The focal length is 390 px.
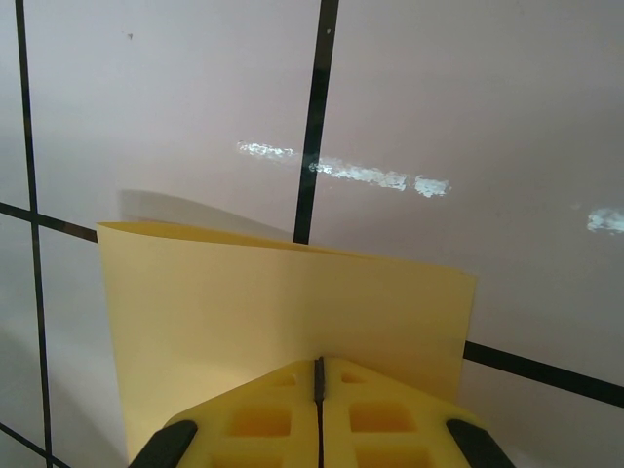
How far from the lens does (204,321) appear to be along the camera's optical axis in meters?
0.101

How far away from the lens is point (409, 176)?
77mm

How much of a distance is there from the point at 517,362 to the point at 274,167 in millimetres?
65

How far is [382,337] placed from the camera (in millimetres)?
84

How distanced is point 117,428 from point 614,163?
158 millimetres

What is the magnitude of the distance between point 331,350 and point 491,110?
0.196 feet

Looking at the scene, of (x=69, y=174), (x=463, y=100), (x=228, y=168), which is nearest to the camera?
(x=463, y=100)

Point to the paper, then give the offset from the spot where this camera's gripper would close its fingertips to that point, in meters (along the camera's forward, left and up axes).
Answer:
(283, 312), offset (-0.002, 0.009, 0.017)

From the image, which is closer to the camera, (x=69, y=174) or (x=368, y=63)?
(x=368, y=63)

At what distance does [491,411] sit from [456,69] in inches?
2.69

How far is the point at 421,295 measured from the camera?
80 millimetres

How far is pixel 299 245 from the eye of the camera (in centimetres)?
9.0

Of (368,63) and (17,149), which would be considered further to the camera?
(17,149)

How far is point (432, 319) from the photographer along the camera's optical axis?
0.080 m

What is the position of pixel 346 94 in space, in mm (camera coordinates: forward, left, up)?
(79, -7, 30)

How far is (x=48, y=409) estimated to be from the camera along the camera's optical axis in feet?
0.490

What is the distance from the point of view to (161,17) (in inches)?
3.68

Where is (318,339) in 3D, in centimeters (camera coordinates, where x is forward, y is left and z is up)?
(8.9, -0.2, -2.4)
